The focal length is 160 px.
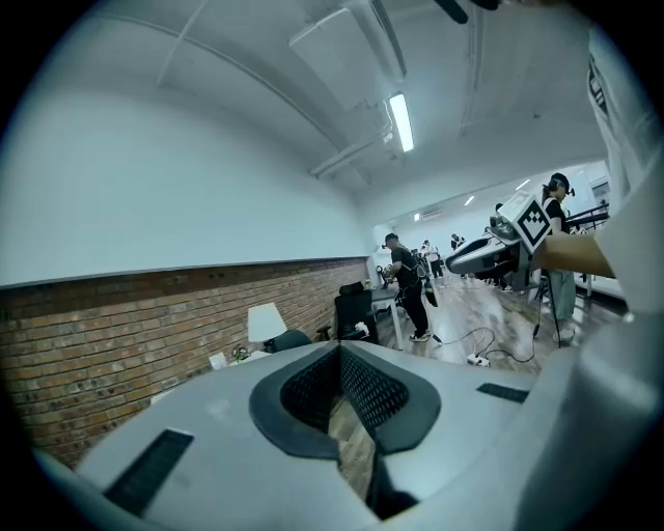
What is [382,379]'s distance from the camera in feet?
0.212

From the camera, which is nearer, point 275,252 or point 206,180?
point 206,180

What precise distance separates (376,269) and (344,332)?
2024mm

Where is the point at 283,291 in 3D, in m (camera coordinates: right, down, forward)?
(-0.480, 0.262, 1.458)

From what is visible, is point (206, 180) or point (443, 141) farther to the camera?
point (443, 141)

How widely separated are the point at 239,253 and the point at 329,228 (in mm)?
1428

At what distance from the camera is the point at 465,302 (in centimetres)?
242.4

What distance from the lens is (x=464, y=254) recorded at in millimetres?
243

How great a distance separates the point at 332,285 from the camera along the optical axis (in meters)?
2.188

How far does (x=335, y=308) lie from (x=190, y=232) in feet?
5.953

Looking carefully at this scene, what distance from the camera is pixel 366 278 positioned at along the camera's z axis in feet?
11.038

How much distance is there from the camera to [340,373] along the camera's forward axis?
0.098m

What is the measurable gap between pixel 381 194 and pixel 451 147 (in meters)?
1.827

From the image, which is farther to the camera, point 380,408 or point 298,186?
point 298,186

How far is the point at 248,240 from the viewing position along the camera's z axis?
112.2 cm

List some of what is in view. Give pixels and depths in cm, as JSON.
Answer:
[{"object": "lamp", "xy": [267, 323], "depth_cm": 74.6}]

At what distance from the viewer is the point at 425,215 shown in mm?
4478

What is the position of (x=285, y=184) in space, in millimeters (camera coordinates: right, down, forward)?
(-551, -935, 1651)
